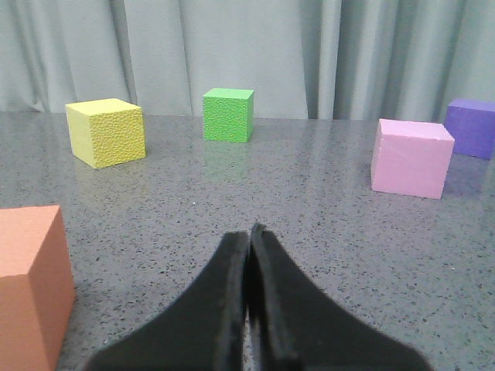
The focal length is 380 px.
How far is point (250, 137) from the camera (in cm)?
53.8
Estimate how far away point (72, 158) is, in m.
0.442
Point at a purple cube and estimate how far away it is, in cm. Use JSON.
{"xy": [469, 120], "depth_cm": 47.4}
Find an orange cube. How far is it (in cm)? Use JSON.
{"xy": [36, 282], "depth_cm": 16.3}
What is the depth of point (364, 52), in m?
0.621
